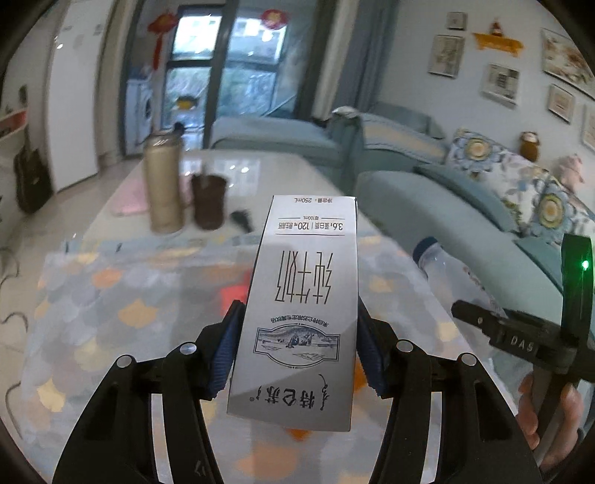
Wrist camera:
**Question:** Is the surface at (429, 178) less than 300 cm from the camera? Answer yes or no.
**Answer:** yes

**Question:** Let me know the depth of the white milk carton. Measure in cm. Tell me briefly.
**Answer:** Depth: 10.7 cm.

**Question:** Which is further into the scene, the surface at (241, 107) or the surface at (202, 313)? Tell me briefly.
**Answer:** I'd go with the surface at (241, 107).

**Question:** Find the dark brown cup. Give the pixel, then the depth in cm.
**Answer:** (208, 201), 38.0 cm

